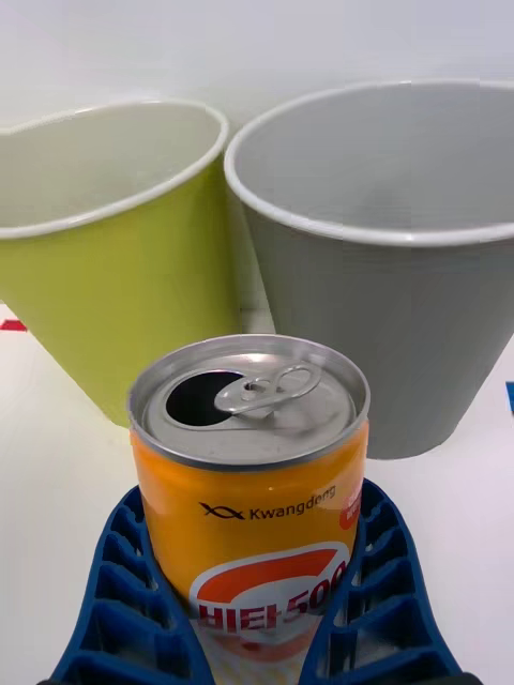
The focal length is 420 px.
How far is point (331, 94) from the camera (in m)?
0.308
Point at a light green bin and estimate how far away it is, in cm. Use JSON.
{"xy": [106, 237], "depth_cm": 22.8}
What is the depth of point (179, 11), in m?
0.301
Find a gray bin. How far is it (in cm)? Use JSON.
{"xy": [396, 247], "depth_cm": 17.8}
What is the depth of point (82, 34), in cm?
31.9
